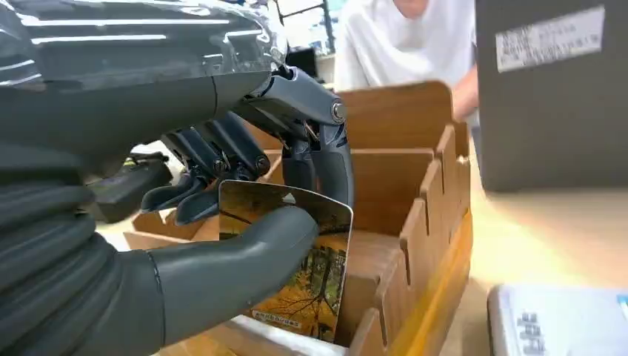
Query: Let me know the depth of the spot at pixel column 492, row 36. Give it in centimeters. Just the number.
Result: 24.4
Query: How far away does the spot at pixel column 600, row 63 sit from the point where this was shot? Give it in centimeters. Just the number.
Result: 23.3
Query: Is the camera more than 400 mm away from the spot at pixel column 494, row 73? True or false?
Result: False
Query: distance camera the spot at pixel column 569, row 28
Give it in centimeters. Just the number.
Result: 22.6
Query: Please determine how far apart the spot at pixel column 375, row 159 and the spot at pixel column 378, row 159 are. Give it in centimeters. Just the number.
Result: 0.2
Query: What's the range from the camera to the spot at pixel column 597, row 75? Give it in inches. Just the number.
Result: 9.4
